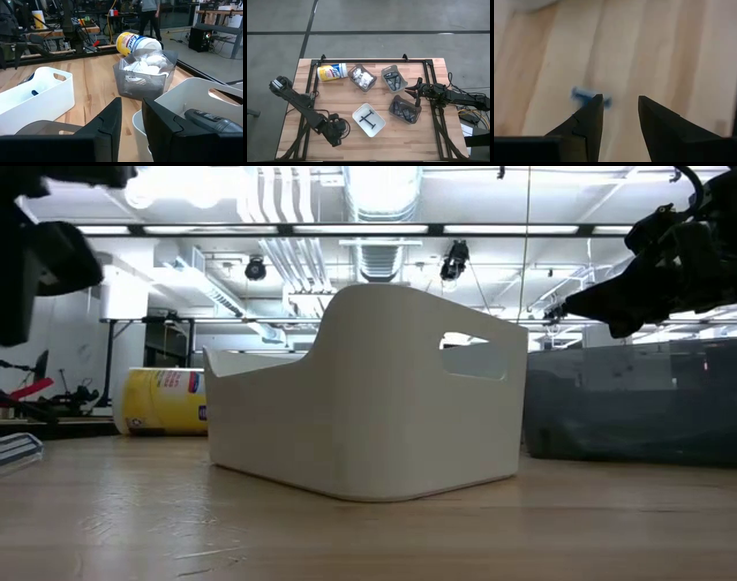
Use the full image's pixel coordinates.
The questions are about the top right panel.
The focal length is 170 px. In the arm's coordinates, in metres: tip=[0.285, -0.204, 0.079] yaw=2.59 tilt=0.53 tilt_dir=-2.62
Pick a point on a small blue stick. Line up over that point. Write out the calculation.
Small blue stick: pixel (585, 94)
Going straight down, the gripper lands at: (598, 97)
Error right in the image ≈ -0.014 m
Error up in the image ≈ 0.003 m
Image right, in the arm's axes = (cos(yaw), sin(yaw)) = (cos(2.59), sin(2.59)) = (-0.852, 0.524)
Image up, in the arm's axes = (-sin(yaw), cos(yaw)) = (-0.524, -0.852)
Move = error right × image right + error up × image up = -0.014 × (-0.852, 0.524) + 0.003 × (-0.524, -0.852) = (0.010, -0.010) m
New position = tip + move = (0.285, -0.204) + (0.010, -0.010) = (0.295, -0.214) m
Length of the move = √(0.010² + (-0.010)²) = 0.014 m
Lined up to begin with (within 0.02 m)? 0.014 < 0.02, so yes
